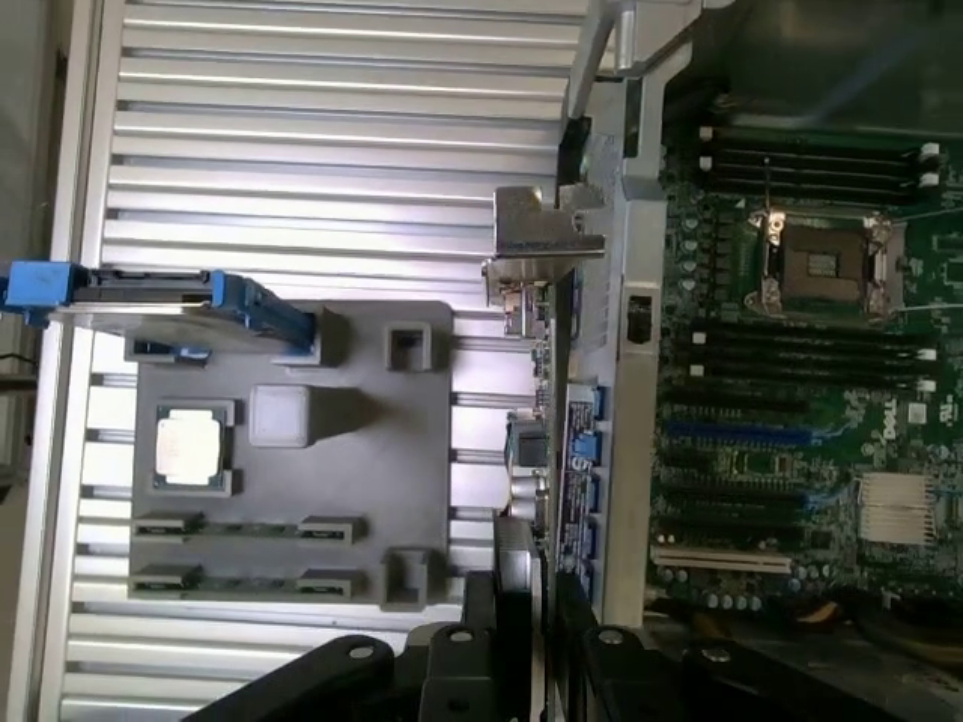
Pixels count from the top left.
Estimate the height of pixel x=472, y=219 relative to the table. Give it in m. 0.000 metres.
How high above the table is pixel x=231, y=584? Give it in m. 0.017 metres.
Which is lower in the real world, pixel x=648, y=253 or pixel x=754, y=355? Pixel x=754, y=355.
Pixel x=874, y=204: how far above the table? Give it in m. 0.026 metres.
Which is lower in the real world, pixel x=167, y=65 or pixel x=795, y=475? Pixel x=167, y=65.
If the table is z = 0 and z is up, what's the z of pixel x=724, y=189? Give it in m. 0.027 metres.
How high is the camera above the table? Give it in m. 0.418 metres.
